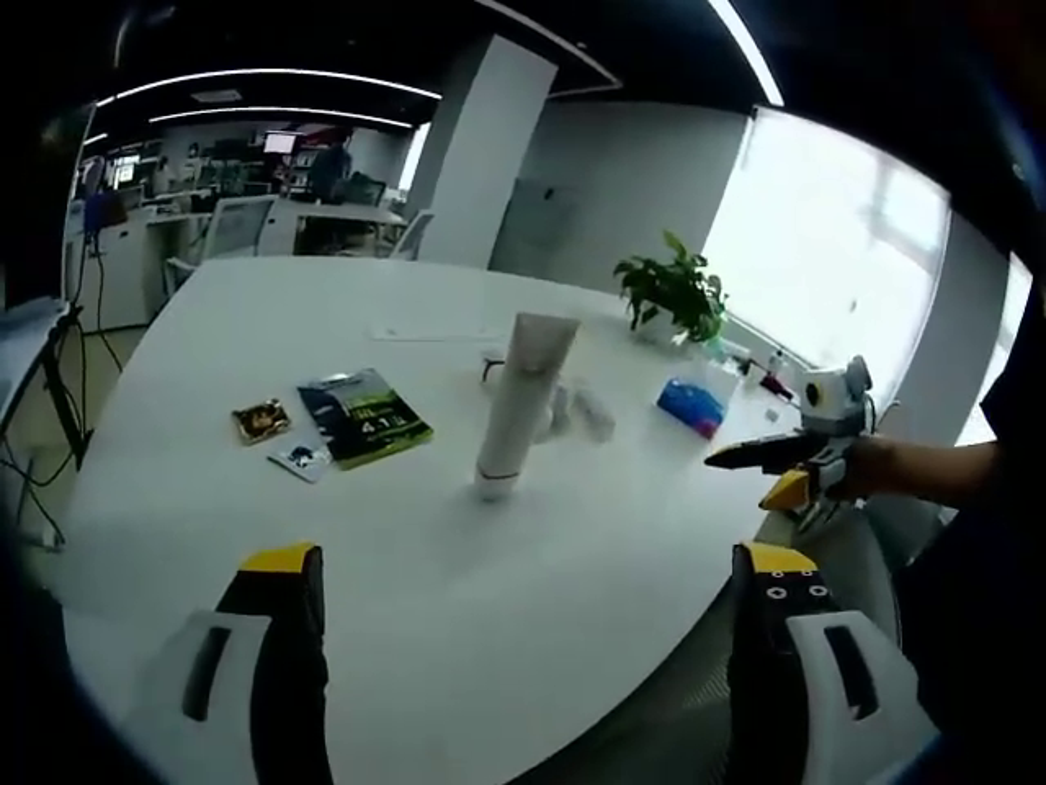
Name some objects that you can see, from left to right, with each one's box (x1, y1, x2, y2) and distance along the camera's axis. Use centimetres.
small white packet: [268, 443, 332, 482]; 28.0 cm
white office chair: [387, 209, 435, 260]; 187.0 cm
white squeeze tube: [476, 312, 580, 500]; 25.3 cm
green potted plant: [613, 231, 727, 343]; 99.3 cm
blue tissue pack: [657, 378, 726, 438]; 61.4 cm

